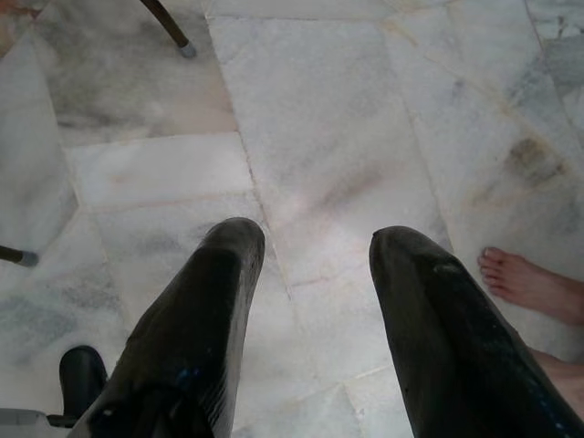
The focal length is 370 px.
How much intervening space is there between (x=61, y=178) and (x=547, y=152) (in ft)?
3.10

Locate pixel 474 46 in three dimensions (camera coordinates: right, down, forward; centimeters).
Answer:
(38.4, -35.5, 75.8)

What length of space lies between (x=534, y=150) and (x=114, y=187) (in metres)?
0.83

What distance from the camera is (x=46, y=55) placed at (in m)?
0.68

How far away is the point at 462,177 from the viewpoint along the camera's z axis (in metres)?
0.72

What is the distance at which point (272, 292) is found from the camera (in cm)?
67.2

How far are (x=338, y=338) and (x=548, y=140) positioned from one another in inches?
23.26

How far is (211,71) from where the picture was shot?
700mm

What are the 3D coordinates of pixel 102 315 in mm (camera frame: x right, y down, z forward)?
(-331, 172, 648)

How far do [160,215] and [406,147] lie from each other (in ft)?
1.59

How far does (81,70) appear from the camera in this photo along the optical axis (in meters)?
0.69

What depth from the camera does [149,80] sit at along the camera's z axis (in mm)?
690

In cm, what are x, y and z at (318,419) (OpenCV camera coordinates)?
(5.0, 36.3, 66.2)

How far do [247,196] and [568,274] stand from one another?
0.66 meters

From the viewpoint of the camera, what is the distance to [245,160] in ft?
2.26

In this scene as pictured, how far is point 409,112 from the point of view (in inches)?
28.49

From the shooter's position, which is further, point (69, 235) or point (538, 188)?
point (538, 188)

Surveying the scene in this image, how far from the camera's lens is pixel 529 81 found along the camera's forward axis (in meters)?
0.77

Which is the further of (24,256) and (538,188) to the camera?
(538,188)

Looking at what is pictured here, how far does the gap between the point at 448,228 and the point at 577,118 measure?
1.237ft
